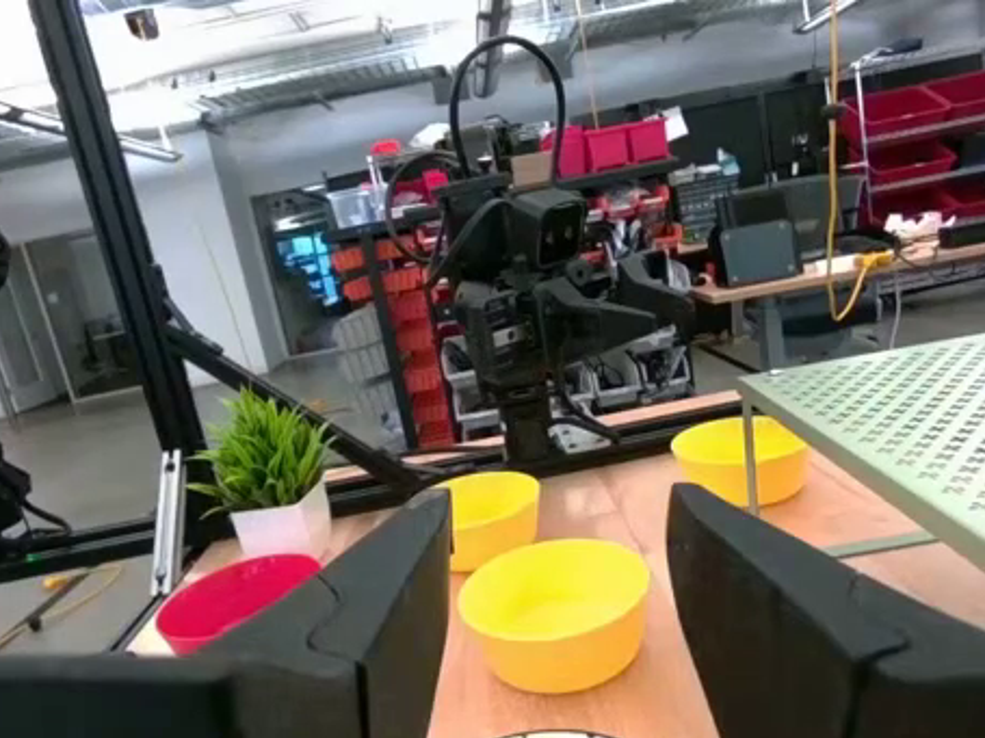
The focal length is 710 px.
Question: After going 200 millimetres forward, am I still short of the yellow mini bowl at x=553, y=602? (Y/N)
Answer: Y

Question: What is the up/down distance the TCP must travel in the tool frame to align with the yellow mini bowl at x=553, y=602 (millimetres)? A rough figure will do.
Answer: Aligning the fingers with the yellow mini bowl at x=553, y=602, as seen in the wrist camera, takes a vertical move of 240 millimetres down.

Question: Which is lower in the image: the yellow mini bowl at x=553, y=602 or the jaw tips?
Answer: The yellow mini bowl at x=553, y=602 is lower in the image.

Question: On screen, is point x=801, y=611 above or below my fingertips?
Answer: Point x=801, y=611 appears below the fingertips in the photo.

